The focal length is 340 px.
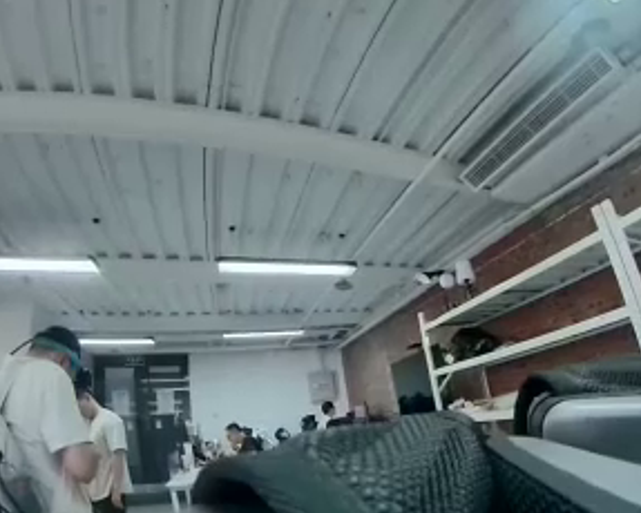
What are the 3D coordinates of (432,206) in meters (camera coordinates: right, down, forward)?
(0.989, -0.475, 2.997)

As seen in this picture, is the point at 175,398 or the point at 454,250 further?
the point at 175,398

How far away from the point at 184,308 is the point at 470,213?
13.571 feet

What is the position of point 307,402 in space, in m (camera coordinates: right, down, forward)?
(-0.332, 2.426, 5.687)

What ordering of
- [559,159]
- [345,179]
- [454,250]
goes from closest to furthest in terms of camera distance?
[559,159] < [345,179] < [454,250]

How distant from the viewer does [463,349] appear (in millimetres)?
2507

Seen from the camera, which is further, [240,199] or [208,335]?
[208,335]

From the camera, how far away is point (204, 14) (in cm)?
148.1

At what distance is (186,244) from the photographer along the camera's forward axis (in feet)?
11.331

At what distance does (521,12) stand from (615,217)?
3.847 ft

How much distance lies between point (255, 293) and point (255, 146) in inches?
117.24

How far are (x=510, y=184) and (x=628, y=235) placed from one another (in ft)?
3.134

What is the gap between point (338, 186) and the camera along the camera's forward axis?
8.906ft

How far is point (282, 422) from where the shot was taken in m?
5.596

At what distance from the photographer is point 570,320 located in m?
1.972

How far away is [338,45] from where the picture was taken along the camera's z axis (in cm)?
162.2

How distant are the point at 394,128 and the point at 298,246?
5.858ft

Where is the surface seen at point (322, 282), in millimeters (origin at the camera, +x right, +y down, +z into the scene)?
(23, 330, 4556)

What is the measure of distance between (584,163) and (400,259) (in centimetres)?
255.0

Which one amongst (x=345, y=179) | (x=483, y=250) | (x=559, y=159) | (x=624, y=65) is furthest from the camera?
(x=483, y=250)

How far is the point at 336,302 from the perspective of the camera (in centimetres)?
515.4

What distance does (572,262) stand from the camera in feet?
5.183

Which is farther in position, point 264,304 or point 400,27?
point 264,304
